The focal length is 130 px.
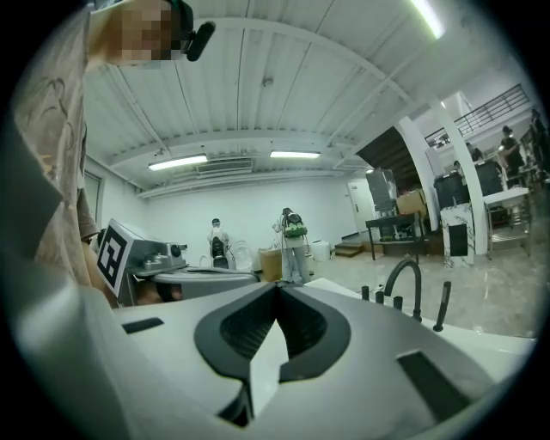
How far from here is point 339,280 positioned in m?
2.041

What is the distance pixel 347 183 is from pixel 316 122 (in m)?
3.221

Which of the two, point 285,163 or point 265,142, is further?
point 285,163

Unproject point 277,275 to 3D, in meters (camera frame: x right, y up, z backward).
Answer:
(0.037, -1.235, -2.655)

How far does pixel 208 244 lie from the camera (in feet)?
10.441

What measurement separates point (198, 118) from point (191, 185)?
1.758 metres

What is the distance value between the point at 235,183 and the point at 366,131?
3.690m

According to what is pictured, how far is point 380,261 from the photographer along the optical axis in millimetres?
2160

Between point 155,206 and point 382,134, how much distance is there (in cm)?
635.7

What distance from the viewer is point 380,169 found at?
251.8 cm

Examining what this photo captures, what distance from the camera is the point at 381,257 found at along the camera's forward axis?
92.16 inches

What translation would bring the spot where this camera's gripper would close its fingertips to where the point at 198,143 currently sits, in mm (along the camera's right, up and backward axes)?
(-1297, 1334, -1741)

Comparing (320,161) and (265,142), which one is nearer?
(265,142)

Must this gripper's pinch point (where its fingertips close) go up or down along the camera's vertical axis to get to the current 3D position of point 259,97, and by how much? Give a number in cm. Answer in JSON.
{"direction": "up", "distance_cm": 177.8}

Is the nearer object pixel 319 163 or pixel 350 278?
pixel 350 278

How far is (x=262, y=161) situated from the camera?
10.660ft

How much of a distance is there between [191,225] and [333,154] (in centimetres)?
444.5

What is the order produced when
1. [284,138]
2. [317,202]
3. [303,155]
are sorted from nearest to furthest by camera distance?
[284,138] → [303,155] → [317,202]

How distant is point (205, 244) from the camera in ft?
10.392

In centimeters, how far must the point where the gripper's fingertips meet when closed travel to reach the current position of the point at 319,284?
103.6

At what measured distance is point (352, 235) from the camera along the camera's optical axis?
4259mm

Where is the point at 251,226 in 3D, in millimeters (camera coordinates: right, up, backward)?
(-659, -230, -3514)

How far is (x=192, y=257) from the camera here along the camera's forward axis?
119.55 inches

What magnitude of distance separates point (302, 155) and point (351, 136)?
143.6 cm

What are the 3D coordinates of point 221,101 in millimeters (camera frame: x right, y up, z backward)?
(-759, 1633, -1378)

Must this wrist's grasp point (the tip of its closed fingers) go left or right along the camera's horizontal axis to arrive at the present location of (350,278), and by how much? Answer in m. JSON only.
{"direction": "right", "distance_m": 1.324}

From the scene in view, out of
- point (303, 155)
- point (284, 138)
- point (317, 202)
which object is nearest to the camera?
point (284, 138)
